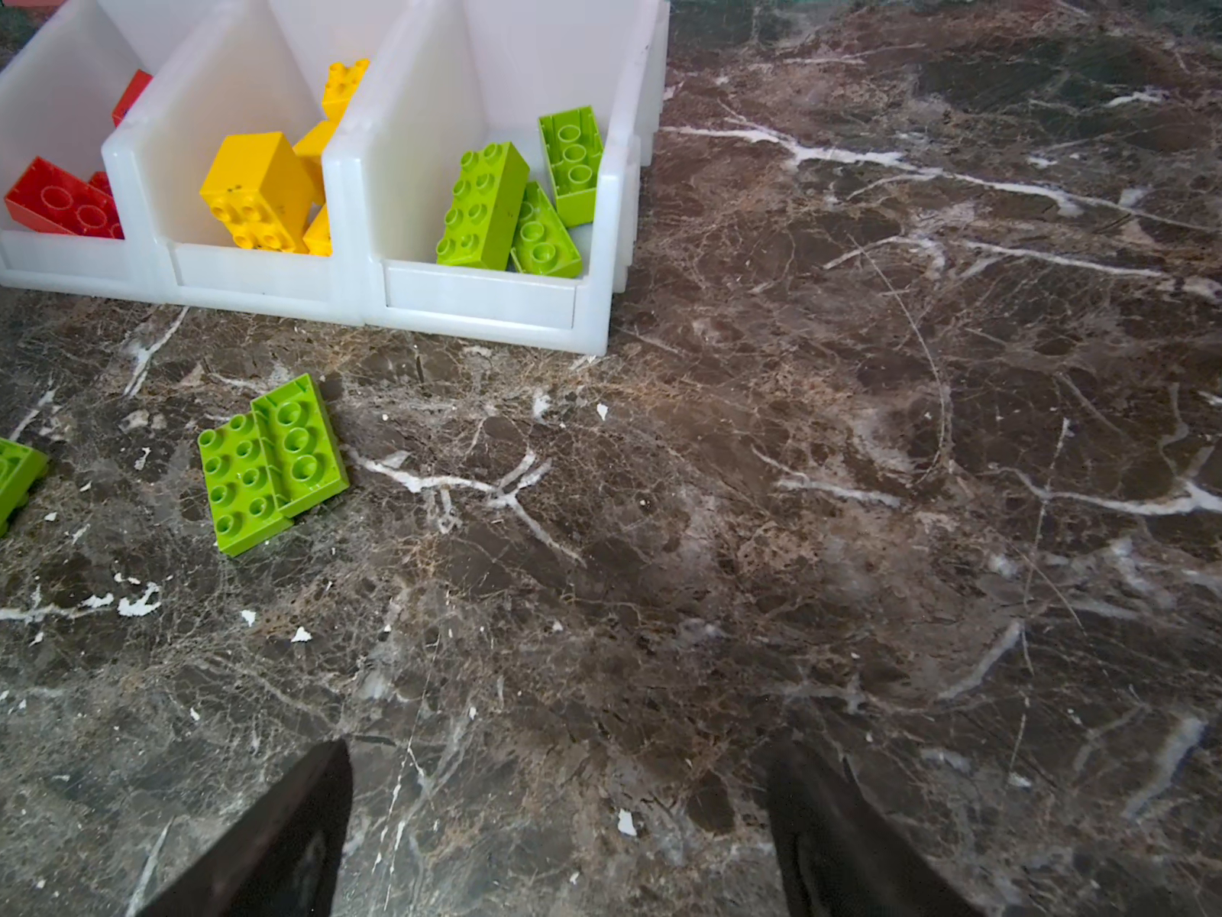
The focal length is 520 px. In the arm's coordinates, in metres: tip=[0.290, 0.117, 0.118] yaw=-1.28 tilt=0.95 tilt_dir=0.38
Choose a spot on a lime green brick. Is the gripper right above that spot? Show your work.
Lime green brick: at (293, 418)
Spot straight below the gripper: (588, 762)
Error right in the picture: about -0.142 m
Error up in the picture: about 0.145 m
Picture right, in the arm's axes = (cos(yaw), sin(yaw)) = (cos(-1.28), sin(-1.28)) = (0.287, -0.958)
Picture up, in the arm's axes = (-sin(yaw), cos(yaw)) = (0.958, 0.287)
Move = error right * picture right + error up * picture up = -0.142 * (0.287, -0.958) + 0.145 * (0.958, 0.287) = (0.098, 0.178) m
New position = tip + move = (0.290, 0.117) + (0.098, 0.178) = (0.388, 0.295) m
Distance to move = sqrt(0.098^2 + 0.178^2) = 0.203 m
Lined up (within 0.02 m)? 0.203 >= 0.02, so no
